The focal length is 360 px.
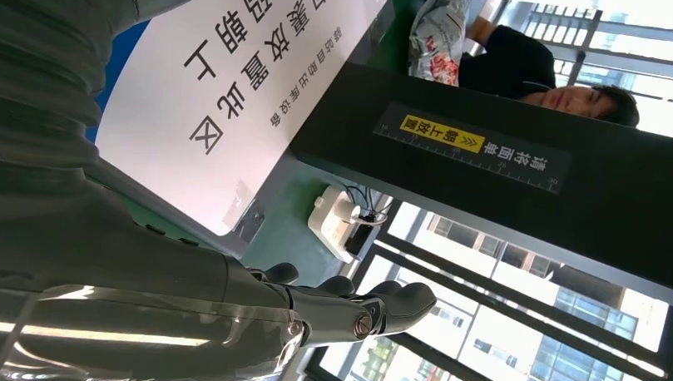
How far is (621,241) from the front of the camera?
309 mm

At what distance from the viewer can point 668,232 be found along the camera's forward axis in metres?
0.302

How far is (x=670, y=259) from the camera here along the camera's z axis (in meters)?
0.295

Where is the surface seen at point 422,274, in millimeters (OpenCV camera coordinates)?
(769, 750, 3196)

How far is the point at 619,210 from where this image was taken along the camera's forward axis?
319 mm

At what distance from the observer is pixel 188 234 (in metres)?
0.371

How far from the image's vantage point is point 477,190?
14.62 inches

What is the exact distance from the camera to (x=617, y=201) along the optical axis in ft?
1.057

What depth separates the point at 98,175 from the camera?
26.6 cm

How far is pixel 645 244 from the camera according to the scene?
0.303m

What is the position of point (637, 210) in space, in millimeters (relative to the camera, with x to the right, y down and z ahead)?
(269, 17, 315)
